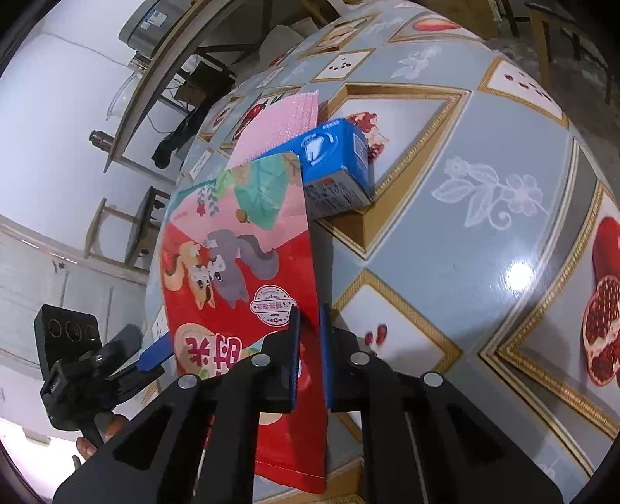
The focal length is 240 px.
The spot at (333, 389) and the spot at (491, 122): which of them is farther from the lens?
the spot at (491, 122)
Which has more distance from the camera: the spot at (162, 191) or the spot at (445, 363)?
the spot at (162, 191)
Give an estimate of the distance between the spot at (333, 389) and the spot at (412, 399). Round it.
about 1 inch
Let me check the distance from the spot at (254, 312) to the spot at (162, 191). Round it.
about 55 inches
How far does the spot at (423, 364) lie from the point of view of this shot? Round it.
about 3 inches
